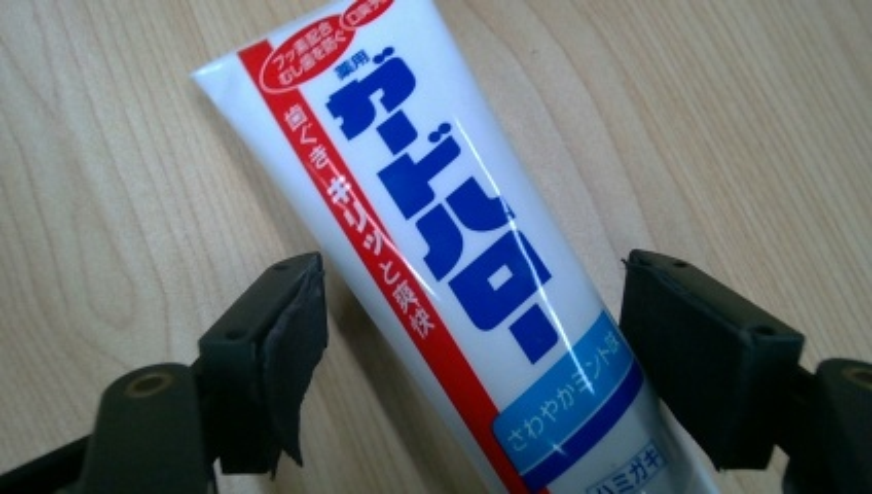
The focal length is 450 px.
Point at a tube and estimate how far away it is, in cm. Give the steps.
Pixel: (453, 235)
Edges: (379, 325), (551, 222)
Size in pixels = √((551 − 379)² + (325 − 222)²) = 200 px
True size ≈ 4.0 cm
Distance from the camera = focal length × true size / size in pixels = 450 × 4.0 / 200 = 9.0 cm
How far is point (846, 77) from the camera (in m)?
0.139
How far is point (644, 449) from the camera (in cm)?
7.8
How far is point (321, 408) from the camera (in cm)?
10.6
